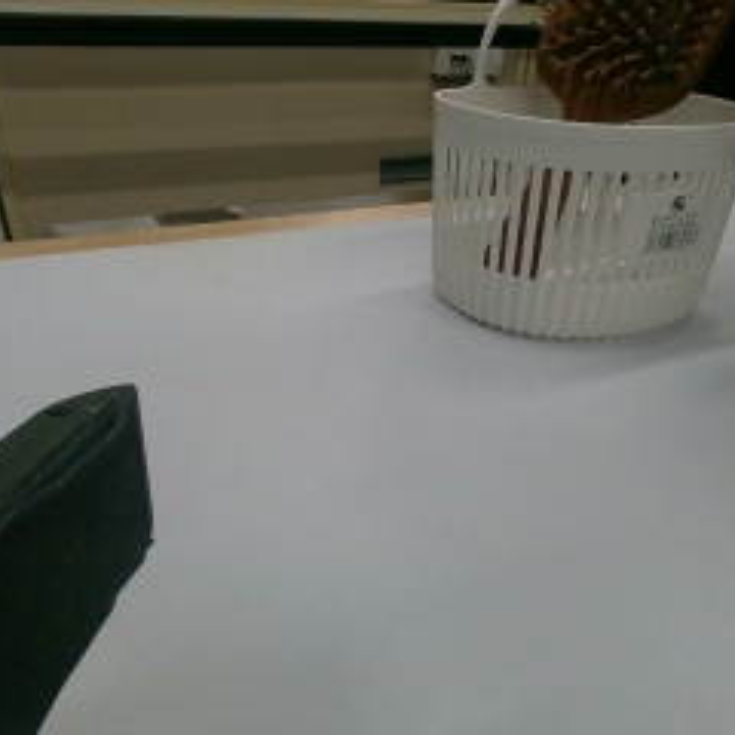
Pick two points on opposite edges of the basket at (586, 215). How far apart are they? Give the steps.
True size ≈ 14.8 cm
Edges: (434, 136), (715, 258)
Apparent size = √((715 − 434)² + (258 − 136)²) = 306 px
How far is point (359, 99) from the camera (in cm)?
146.5
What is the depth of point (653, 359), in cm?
31.0
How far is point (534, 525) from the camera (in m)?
0.210
